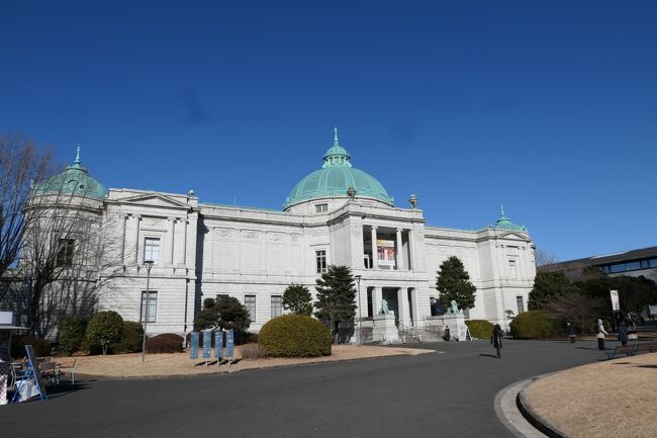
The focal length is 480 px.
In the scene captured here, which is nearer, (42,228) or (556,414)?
(556,414)

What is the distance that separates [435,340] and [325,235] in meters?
16.3

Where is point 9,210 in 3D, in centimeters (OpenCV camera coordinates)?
(-1912, -48, 2856)

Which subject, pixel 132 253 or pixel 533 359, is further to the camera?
pixel 132 253

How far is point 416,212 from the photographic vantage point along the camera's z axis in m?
53.2

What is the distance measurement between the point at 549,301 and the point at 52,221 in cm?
4514

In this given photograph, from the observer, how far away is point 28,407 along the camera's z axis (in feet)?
42.1

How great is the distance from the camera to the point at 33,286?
36.6 m

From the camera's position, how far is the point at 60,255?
120 ft

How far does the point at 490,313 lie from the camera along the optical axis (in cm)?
5894

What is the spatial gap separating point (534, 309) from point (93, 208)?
45729 millimetres

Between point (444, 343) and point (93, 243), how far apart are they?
3037 cm

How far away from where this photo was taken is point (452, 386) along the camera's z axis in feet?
48.5

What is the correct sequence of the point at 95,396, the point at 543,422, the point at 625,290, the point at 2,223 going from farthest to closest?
the point at 625,290 > the point at 2,223 > the point at 95,396 > the point at 543,422

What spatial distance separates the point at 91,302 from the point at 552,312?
1608 inches

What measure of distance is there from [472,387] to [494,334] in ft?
35.3

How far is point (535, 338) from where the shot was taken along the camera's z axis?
4241cm

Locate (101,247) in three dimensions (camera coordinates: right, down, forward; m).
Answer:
(-19.11, 2.38, 40.12)

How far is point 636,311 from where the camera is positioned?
51031 millimetres

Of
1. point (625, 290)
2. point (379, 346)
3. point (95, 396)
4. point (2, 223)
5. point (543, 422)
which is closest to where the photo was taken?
point (543, 422)

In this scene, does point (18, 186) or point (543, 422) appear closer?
point (543, 422)

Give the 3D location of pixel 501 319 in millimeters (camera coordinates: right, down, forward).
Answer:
(20975, 12108, 57656)

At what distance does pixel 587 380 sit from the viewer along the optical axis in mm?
12625
